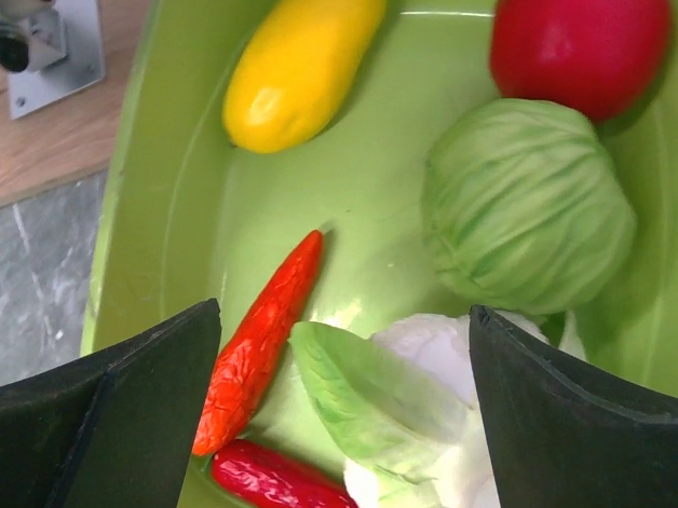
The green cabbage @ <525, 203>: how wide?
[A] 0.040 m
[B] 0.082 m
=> B
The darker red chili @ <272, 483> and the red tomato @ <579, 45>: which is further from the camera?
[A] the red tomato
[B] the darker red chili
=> B
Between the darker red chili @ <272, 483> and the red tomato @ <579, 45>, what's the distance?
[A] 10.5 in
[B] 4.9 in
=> A
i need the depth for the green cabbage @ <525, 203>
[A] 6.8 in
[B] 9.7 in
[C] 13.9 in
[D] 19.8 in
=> A
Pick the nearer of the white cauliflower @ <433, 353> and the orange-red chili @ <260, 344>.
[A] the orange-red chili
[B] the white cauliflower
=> B
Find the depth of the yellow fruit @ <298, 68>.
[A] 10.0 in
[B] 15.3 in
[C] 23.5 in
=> A
